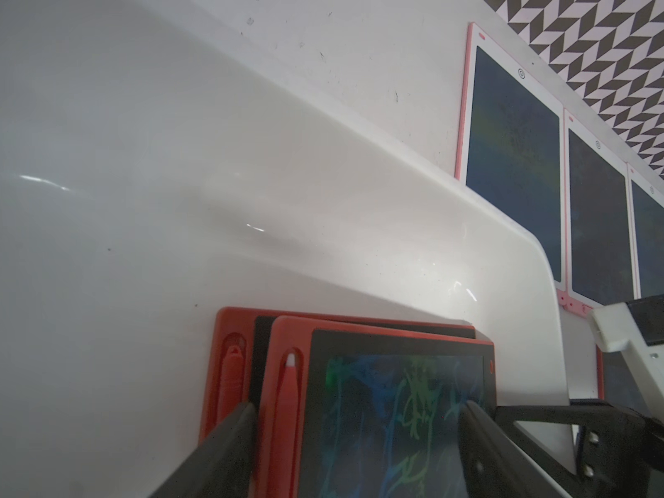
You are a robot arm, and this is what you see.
Compared with the jaws, is the top writing tablet at pixel [392, 414] on the left or the right?
=> right
How far must the jaws travel forward to reach the level of the top writing tablet at pixel [392, 414] in mm? Just the number.
=> 22
In the picture from the camera on the wrist, what's the up/down difference between the top writing tablet at pixel [392, 414] and the gripper's direction line in mm? Just the number. Positive means up.
=> -31
